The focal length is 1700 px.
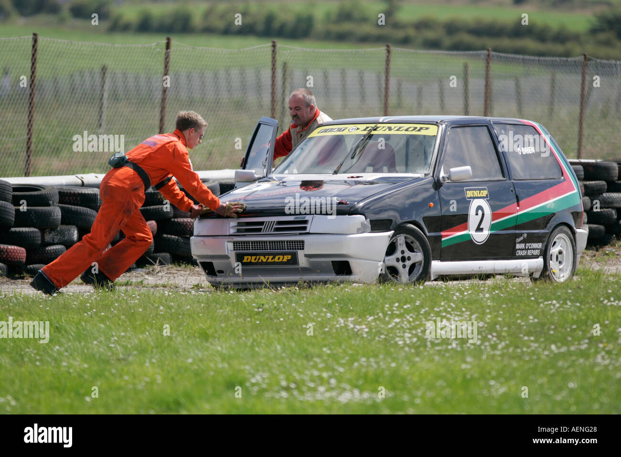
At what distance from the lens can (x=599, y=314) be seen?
12.1m

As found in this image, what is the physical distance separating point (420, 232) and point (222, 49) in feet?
37.1

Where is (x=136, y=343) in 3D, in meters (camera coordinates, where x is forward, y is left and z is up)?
(11.41, 1.17, -0.77)

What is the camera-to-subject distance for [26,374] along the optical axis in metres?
10.4

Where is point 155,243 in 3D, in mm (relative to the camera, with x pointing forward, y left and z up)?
(20891, 1902, -185)

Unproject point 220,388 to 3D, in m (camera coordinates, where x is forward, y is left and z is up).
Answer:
(9.38, 0.50, -0.88)

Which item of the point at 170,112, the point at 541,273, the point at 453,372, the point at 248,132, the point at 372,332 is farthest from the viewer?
the point at 170,112

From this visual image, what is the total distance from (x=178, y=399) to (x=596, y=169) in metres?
17.7

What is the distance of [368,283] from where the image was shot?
14.5m

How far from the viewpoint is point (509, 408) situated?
336 inches

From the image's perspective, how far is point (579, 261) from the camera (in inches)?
921

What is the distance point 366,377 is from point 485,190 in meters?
7.08

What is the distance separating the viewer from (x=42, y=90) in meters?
29.4

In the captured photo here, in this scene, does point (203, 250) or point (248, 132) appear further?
point (248, 132)

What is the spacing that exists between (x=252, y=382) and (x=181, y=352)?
1.50 meters

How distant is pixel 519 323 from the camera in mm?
11773

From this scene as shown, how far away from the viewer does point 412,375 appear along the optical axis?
9.60 metres

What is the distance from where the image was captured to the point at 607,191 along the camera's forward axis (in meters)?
26.2

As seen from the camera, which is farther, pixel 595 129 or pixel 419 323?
pixel 595 129

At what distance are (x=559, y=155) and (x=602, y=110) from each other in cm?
2474

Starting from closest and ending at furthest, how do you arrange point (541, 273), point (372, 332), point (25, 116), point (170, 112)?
point (372, 332), point (541, 273), point (25, 116), point (170, 112)

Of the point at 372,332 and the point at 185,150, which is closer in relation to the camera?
the point at 372,332

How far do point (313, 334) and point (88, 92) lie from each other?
16.8 meters
